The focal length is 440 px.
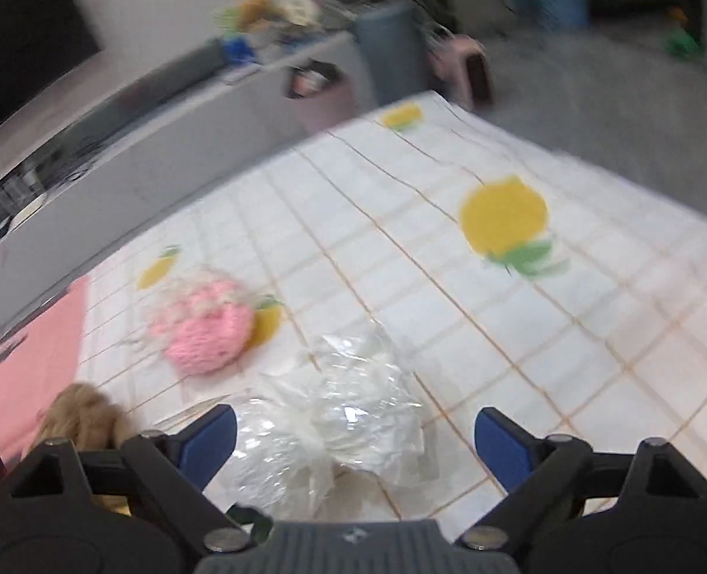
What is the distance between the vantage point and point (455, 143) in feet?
1.365

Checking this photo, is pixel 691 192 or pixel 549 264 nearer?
pixel 549 264

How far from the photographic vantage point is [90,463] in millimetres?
74

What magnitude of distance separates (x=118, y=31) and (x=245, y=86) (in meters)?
0.590

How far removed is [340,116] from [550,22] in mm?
1502

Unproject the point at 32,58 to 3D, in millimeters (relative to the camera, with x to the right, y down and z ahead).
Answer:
(-1167, -854, 1130)

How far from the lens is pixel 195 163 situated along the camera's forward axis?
1.509 m

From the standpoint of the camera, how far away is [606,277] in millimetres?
247

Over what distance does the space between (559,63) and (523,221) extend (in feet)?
5.487

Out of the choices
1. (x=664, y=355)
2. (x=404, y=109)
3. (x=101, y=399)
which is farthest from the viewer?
(x=404, y=109)

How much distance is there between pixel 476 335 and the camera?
0.251 meters

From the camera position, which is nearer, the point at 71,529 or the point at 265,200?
the point at 71,529

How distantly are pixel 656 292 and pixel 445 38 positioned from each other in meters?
1.629

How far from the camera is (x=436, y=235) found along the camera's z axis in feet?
1.062

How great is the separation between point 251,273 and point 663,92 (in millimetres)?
1588

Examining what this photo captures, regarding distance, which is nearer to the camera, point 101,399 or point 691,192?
point 101,399

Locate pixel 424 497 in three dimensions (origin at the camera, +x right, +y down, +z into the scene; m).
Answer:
(0.034, 0.100, 0.192)

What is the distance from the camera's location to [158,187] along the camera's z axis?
1.495 metres

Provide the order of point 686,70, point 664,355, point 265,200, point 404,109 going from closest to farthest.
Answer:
point 664,355, point 265,200, point 404,109, point 686,70

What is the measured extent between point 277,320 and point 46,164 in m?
1.728

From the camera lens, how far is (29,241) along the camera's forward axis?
4.434 feet

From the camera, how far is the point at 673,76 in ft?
4.087

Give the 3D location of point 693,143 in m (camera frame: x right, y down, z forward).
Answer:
(0.968, -0.429, 0.940)
